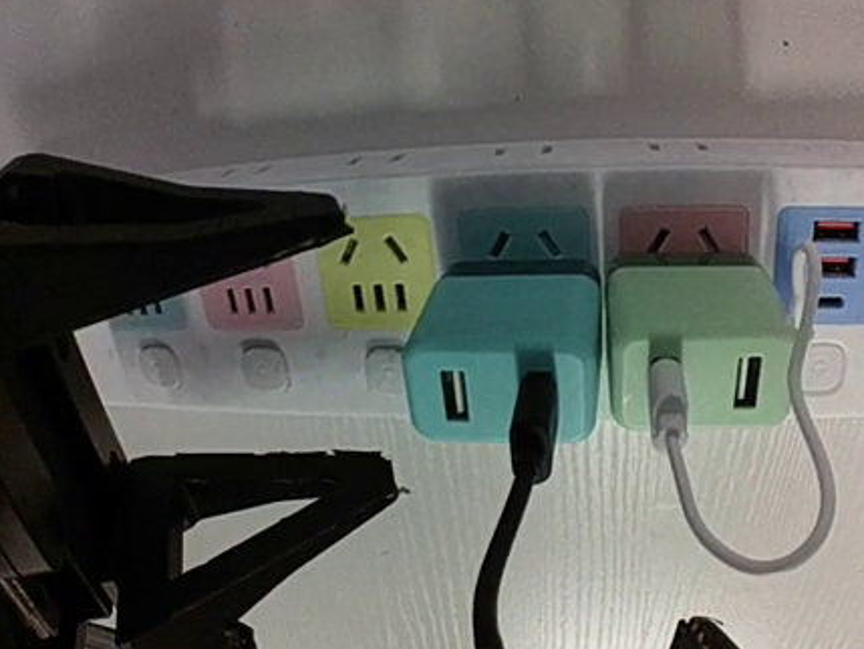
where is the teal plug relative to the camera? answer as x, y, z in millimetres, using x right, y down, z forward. (7, 8, 140)
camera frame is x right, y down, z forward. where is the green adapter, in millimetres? (47, 6, 135)
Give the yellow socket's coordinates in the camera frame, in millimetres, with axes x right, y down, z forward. (-24, -12, 191)
